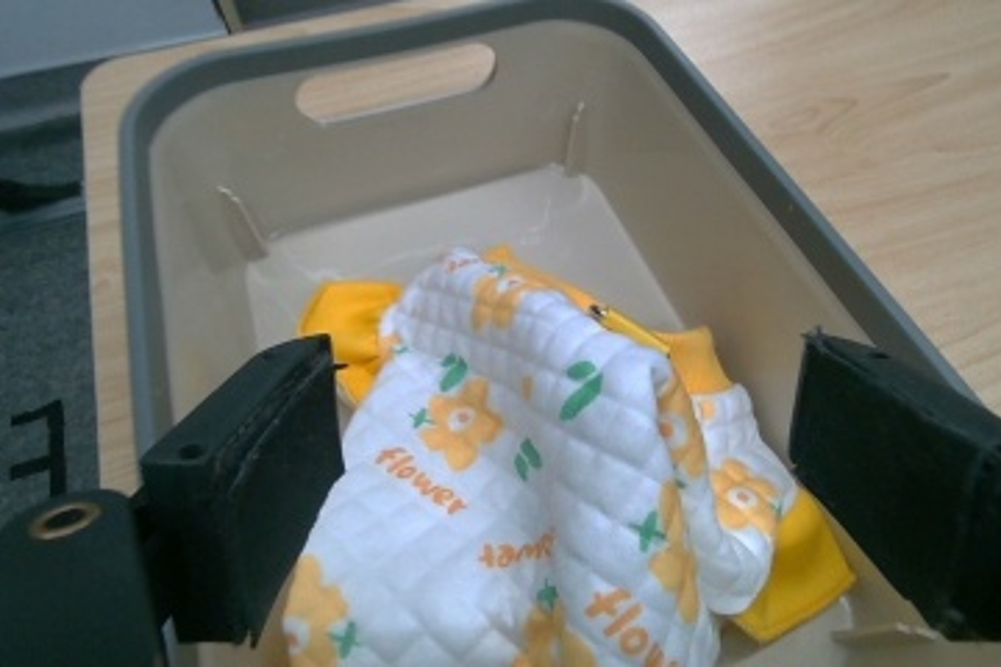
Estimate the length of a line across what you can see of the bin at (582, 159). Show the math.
Actual span: about 20.6 cm
Edge pixels: (124, 217), (833, 232)
Span in pixels = sqrt((833 - 124)^2 + (232 - 217)^2) = 709 px
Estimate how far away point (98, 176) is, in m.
0.30
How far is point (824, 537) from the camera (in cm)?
19.9
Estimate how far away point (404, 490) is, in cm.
16.9
